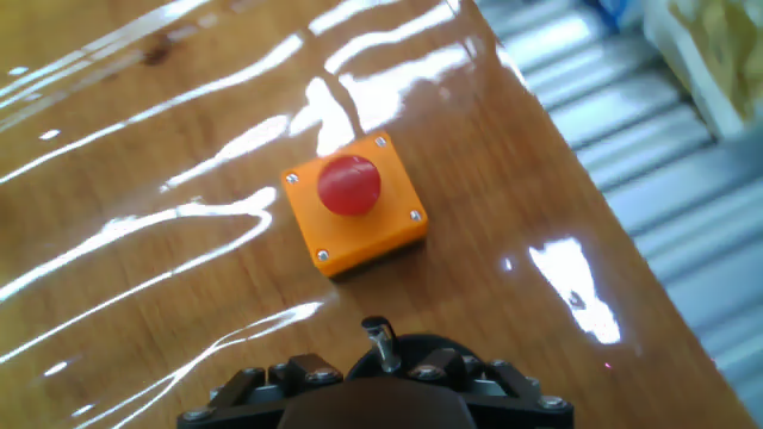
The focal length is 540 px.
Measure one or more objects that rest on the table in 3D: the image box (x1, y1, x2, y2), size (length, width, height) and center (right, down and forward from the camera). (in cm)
1. orange emergency stop button: [281, 133, 428, 276], [7.5, 7.3, 9.4], [-1.5, -0.5, 35.8] cm

